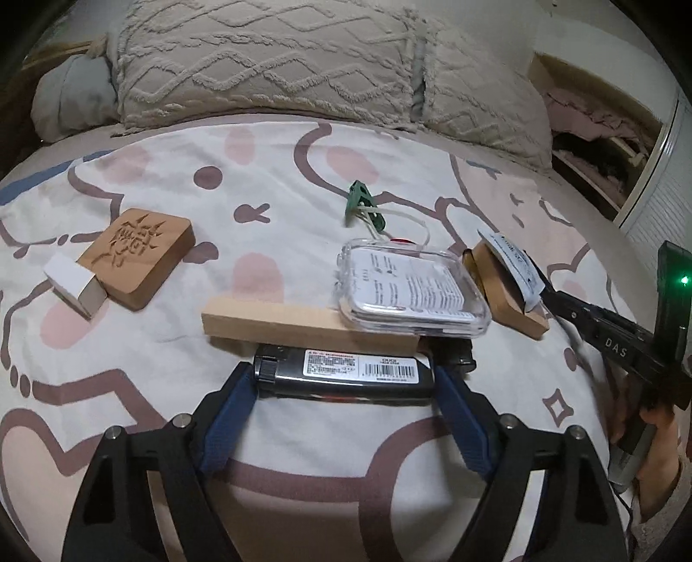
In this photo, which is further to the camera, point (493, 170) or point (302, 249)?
point (493, 170)

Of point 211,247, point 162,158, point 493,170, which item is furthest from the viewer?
point 493,170

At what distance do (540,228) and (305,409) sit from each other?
37.9 centimetres

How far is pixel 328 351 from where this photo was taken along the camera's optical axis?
11.4 centimetres

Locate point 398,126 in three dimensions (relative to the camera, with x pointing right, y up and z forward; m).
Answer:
(0.128, 0.394, 0.512)

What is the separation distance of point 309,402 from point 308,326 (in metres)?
0.032

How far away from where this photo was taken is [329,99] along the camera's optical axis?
43.1 centimetres

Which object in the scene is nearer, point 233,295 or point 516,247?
point 233,295

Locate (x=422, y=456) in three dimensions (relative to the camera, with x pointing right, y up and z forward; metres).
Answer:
(0.034, -0.068, 0.095)

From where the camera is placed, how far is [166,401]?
89 mm

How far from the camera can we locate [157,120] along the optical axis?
0.321 metres

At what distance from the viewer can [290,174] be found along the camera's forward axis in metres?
0.199

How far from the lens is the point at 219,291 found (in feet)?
0.414

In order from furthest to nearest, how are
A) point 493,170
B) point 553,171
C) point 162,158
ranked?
1. point 553,171
2. point 493,170
3. point 162,158

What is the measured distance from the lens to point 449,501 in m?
0.082

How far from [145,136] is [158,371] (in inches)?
17.40

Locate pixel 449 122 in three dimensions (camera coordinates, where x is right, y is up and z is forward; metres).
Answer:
(0.274, 0.446, 0.535)

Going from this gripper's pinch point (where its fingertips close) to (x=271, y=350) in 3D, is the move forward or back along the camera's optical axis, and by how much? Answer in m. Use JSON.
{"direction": "back", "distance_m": 0.020}

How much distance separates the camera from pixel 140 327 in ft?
0.349

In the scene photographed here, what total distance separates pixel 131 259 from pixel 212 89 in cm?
43.1

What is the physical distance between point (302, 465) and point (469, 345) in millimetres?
98

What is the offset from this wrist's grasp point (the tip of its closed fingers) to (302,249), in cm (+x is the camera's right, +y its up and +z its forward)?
(-2.5, 6.4, 3.1)

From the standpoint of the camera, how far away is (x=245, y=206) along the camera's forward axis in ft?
0.586

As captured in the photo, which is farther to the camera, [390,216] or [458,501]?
[390,216]

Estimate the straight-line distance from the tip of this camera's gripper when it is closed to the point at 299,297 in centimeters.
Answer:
4.1

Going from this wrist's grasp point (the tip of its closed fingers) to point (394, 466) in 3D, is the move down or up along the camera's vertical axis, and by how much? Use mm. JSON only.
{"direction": "down", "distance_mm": 34}

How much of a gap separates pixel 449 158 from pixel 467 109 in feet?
1.475
